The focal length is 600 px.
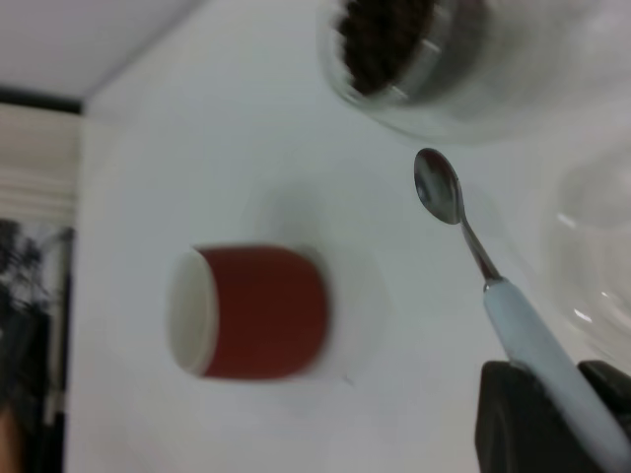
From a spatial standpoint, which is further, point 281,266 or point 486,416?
point 281,266

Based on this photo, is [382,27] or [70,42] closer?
[382,27]

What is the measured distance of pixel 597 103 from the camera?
10.52 inches

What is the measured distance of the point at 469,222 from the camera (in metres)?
0.32

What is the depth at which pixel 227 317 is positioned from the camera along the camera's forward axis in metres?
0.36

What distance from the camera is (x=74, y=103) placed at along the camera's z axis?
95.4 cm

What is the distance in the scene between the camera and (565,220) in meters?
0.28

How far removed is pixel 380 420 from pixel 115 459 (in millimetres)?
495

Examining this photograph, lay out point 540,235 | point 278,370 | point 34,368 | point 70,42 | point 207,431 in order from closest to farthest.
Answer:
1. point 540,235
2. point 278,370
3. point 207,431
4. point 70,42
5. point 34,368

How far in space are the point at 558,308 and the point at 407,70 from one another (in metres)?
0.13

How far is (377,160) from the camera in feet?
1.26

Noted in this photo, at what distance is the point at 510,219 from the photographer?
0.30 meters

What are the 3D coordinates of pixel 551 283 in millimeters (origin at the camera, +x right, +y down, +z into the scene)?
(112, 19, 280)

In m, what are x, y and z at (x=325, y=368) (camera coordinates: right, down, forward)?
(0.010, 0.087, 0.414)

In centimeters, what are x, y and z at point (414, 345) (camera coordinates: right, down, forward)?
(6.0, 6.0, 34.8)

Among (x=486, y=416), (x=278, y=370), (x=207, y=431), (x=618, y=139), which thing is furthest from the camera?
(x=207, y=431)

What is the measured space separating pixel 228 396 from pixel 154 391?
170 millimetres

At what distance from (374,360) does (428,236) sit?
0.09 meters

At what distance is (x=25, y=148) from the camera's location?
91.8 cm

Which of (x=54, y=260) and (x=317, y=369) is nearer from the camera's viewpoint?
(x=317, y=369)

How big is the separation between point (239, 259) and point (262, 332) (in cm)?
4.9

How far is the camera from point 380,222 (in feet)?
1.24

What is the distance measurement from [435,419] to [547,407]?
0.24m
